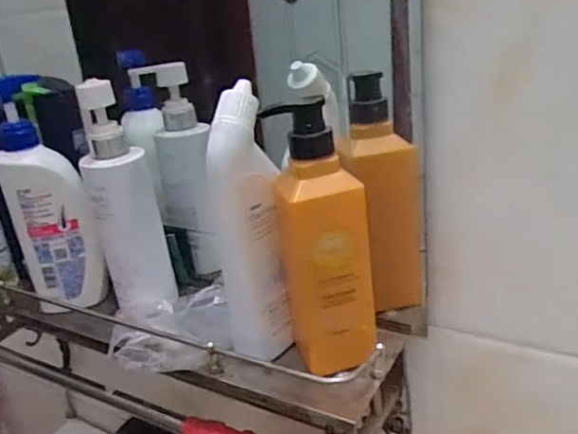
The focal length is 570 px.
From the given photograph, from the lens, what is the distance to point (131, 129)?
67.0 cm

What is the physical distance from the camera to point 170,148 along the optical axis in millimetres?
622

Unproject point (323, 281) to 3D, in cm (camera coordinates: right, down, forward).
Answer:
(2.7, 5.0, 44.3)

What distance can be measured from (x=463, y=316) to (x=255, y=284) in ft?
0.610

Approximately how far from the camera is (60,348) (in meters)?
0.890

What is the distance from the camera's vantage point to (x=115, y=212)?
556 millimetres

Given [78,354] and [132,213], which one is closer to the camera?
[132,213]

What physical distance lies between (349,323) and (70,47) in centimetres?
97.9

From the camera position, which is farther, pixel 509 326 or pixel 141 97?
pixel 141 97

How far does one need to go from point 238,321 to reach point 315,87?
223 mm

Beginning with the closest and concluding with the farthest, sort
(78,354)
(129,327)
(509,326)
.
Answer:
(509,326) < (129,327) < (78,354)

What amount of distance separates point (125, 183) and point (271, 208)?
165 mm

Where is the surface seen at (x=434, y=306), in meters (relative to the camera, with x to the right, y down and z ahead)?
(0.129, 0.079, 0.504)

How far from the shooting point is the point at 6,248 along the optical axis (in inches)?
27.56

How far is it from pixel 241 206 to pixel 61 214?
242 mm

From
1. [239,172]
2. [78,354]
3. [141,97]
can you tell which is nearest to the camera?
[239,172]

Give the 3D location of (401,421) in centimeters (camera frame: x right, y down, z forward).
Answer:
(11.6, 21.0, 58.4)

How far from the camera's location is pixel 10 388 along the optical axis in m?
1.116

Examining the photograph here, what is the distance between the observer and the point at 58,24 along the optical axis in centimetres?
114.7

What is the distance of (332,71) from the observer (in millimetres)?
1629

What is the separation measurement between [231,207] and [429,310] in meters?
0.203

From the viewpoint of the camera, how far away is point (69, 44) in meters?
1.176

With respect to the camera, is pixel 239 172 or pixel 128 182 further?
pixel 128 182
